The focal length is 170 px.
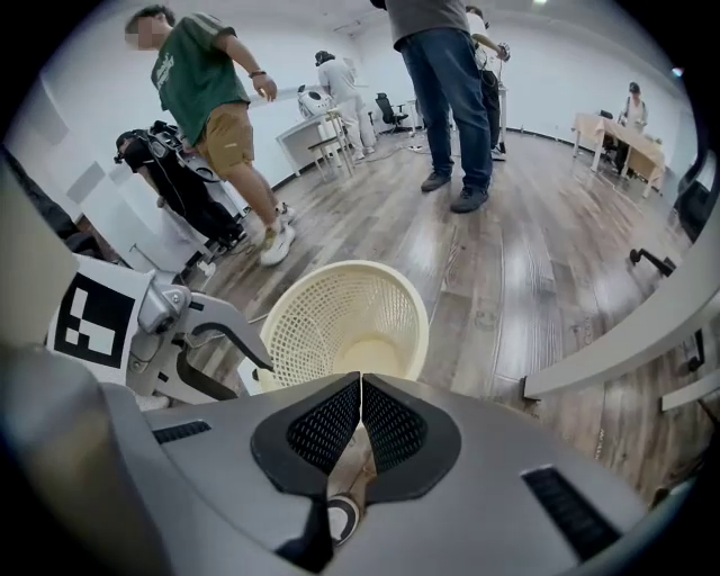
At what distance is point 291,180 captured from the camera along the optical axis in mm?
2350

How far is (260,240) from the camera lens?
1.20 metres

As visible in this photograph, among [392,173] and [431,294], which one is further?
[392,173]

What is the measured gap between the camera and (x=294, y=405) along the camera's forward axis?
66 mm

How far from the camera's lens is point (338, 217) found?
1019mm

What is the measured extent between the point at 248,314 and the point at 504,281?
3.455 feet

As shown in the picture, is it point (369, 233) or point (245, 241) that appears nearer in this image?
point (369, 233)

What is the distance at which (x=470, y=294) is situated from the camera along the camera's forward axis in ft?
1.56

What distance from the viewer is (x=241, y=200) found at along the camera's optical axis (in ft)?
6.16

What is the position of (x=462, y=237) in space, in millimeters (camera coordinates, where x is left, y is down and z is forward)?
(-413, -212, 627)

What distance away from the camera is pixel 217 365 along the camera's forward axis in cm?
56.3

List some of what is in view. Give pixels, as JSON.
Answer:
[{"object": "basket", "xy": [349, 322]}]

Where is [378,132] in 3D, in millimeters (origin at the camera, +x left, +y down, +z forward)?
(-391, -4036, 3415)

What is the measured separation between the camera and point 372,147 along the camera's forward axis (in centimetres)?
211.1

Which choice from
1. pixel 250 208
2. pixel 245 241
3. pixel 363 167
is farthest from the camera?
pixel 250 208

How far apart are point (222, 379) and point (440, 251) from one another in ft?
3.31

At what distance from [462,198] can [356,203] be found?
675 mm

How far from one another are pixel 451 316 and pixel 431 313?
60mm
